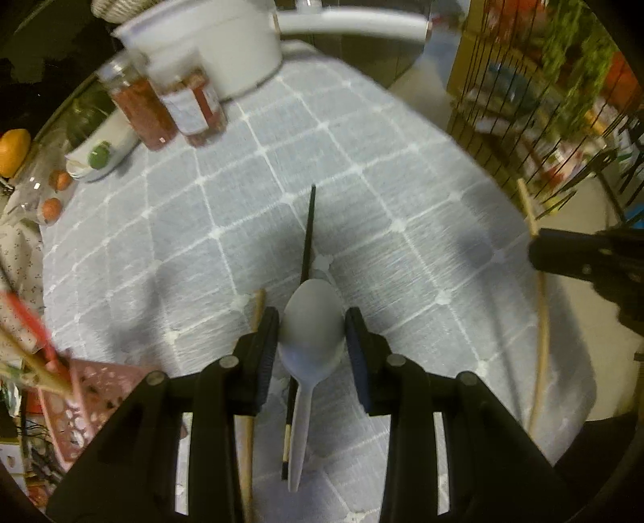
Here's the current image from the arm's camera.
distance camera to the black chopstick seen at (308, 237) (inches) ... 7.9
pixel (418, 56) or the grey checked cloth seen at (403, 169) in front ... grey checked cloth seen at (403, 169)
range to pixel (308, 217) (inches) ... 8.2
nearer of pixel (391, 71) and pixel (419, 232) ... pixel (419, 232)
the black chopstick seen at (308, 237) → the grey checked cloth seen at (403, 169) length (inches) ... 4.5
sensor-to-pixel (130, 345) distance (inches) ... 6.9
camera depth of pixel (399, 309) (inches) ... 6.8
measured distance pixel (130, 345) to pixel (259, 223) (inches) ... 6.8
